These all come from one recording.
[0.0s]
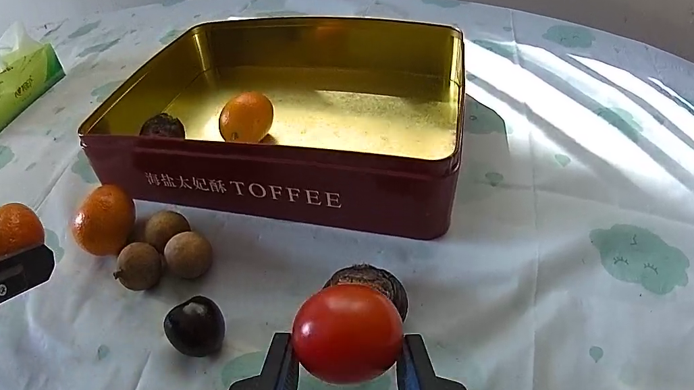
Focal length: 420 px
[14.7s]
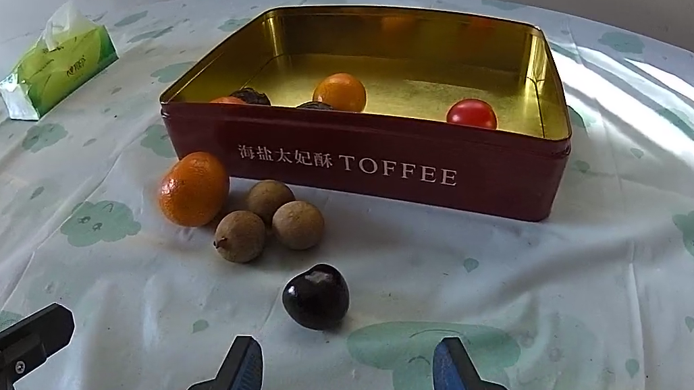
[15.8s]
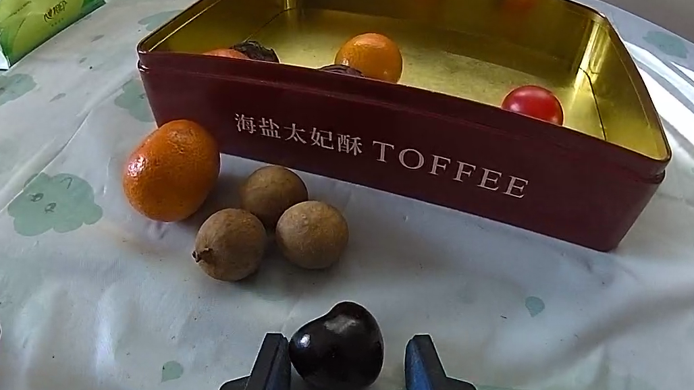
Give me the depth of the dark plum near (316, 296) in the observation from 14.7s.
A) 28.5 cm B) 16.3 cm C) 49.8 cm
B)
